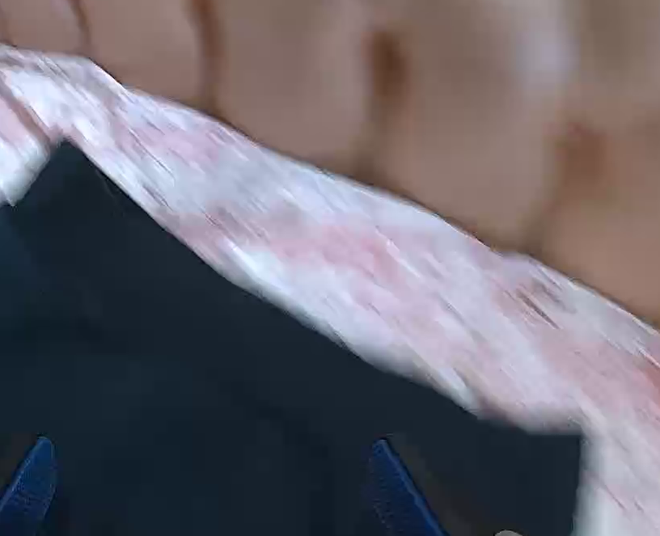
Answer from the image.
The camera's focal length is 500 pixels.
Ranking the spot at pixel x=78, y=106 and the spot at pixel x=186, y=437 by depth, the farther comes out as the spot at pixel x=78, y=106.
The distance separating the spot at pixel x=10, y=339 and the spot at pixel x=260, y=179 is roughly 7.1 inches.
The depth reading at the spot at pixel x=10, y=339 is 7.6 inches.
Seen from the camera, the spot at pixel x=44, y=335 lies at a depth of 7.8 inches.
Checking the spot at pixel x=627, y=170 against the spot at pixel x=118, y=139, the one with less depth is the spot at pixel x=627, y=170.
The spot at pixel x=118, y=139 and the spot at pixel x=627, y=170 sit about 12.6 inches from each other.
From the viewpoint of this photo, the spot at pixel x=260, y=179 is 12.3 inches away.
